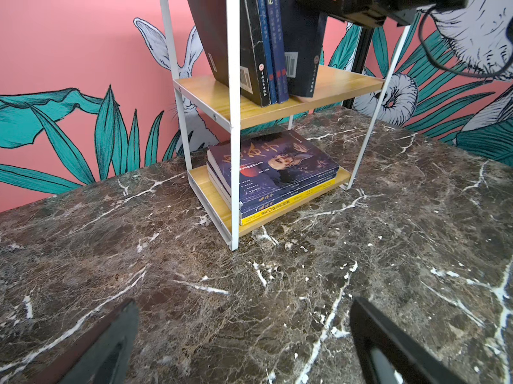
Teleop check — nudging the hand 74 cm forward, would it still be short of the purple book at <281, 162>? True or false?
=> False
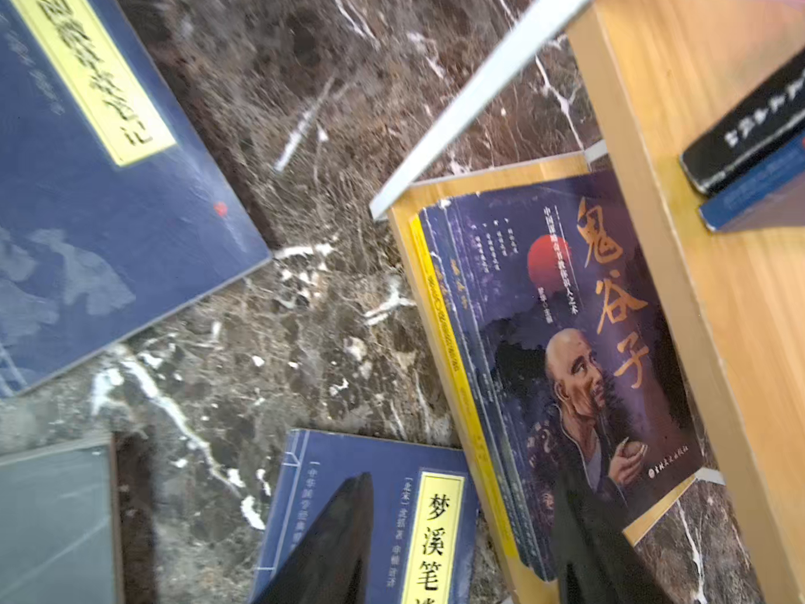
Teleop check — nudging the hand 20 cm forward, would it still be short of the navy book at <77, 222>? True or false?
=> False
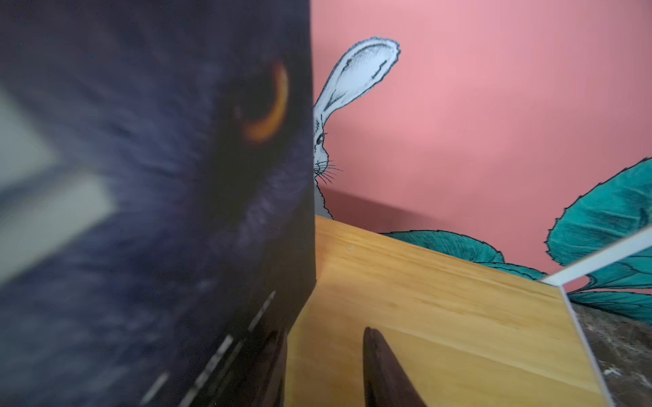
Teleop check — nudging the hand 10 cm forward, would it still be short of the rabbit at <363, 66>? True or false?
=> True
